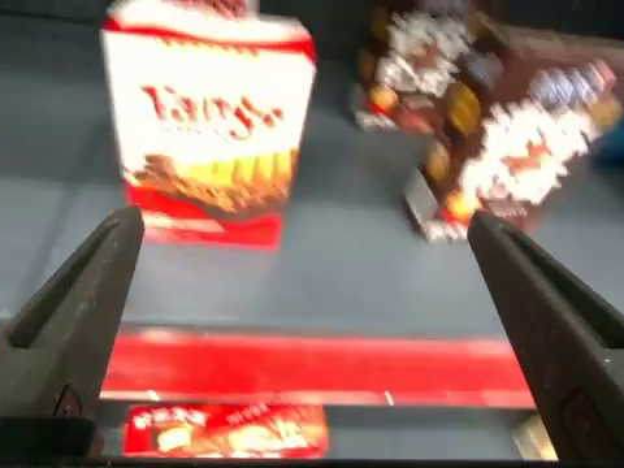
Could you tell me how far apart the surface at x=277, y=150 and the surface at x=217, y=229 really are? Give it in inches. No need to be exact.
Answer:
Somewhere around 3 in.
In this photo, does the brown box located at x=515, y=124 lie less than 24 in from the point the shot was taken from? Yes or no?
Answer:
yes
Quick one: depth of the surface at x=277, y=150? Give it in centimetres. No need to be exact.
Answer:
Approximately 26 cm.
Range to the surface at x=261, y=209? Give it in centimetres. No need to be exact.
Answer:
Roughly 29 cm.
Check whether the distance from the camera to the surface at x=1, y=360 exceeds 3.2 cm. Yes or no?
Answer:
yes
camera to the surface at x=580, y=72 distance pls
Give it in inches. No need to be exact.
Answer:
I'd estimate 10 in.
